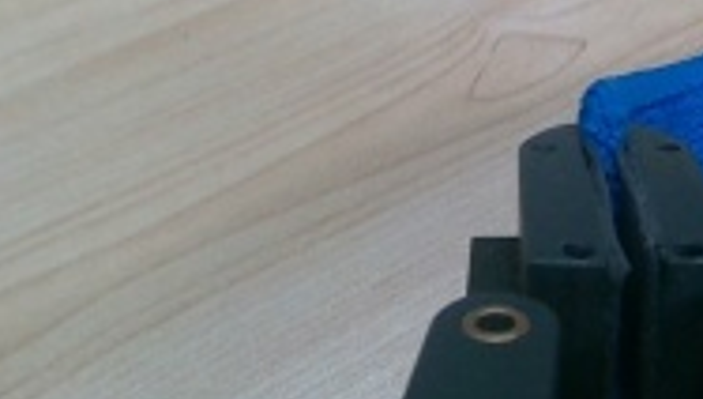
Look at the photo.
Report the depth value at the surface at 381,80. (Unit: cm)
approx. 18 cm
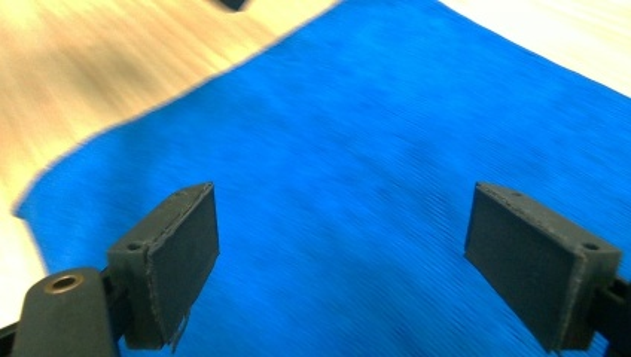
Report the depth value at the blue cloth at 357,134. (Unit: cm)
approx. 18 cm
